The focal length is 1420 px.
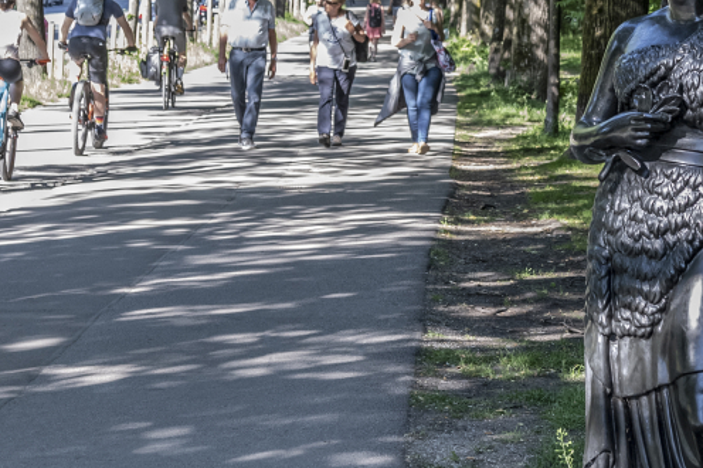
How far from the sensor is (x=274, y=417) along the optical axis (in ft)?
21.4

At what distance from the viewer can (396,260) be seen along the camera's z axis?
10.6 meters

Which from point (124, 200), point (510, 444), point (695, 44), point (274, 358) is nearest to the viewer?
point (695, 44)

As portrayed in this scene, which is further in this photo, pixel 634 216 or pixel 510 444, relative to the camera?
pixel 510 444

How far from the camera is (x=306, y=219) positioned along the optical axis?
12.4 m

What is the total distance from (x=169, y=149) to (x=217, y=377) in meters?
10.7

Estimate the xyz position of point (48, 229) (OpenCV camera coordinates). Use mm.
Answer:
(-2441, -38, 11591)

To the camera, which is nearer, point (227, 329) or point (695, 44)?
point (695, 44)

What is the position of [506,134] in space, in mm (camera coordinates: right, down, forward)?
(2249, -1447, 20621)

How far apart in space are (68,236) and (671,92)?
325 inches

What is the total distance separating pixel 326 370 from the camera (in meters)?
7.36

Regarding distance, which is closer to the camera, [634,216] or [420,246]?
[634,216]

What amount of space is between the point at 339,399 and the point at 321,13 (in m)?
11.4

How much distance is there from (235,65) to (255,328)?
9367 mm

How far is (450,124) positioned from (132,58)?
12.3m

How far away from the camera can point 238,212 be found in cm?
1278

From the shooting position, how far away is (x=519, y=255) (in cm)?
1106

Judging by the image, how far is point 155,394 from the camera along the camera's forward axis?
687 cm

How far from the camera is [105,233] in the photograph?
37.7 ft

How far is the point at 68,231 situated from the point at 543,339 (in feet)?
15.7

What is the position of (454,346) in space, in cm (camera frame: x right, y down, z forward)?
(58, 64, 800)

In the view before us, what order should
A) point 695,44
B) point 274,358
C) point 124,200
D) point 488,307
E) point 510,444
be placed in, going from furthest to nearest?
point 124,200 > point 488,307 > point 274,358 > point 510,444 > point 695,44

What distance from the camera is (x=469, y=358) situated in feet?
25.2
